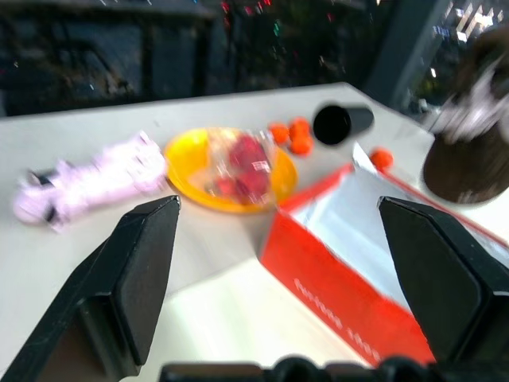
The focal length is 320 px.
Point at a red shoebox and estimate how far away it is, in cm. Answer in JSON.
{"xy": [326, 250], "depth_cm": 27.4}
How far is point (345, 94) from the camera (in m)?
0.85
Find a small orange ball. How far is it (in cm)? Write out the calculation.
Pixel: (380, 157)
Endpoints: (375, 149), (389, 167)
Span in the image = sqrt((389 - 375)**2 + (167 - 149)**2) = 23 px
True span ~ 4.2 cm
Distance = focal length * true span / span in the image = 320 * 4.2 / 23 = 58.4 cm
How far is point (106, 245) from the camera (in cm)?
7.0
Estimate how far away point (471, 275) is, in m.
0.06
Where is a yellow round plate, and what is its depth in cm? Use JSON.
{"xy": [186, 154], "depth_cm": 46.4}
